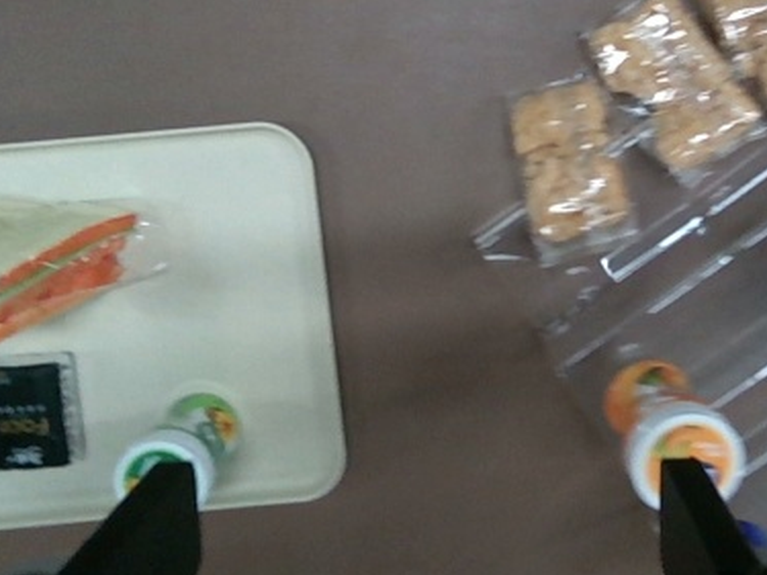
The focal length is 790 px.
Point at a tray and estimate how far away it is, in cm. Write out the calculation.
Location: (230, 238)
Edges: (55, 141), (86, 521)
Apparent size = √((86 - 55)² + (521 - 141)²) = 381 px
Real size ≈ 26.7 cm
Distance = focal length · real size / apparent size = 790 · 26.7 / 381 = 55.4 cm
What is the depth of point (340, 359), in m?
0.549
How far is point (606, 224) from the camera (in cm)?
48.4
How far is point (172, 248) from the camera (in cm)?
53.1
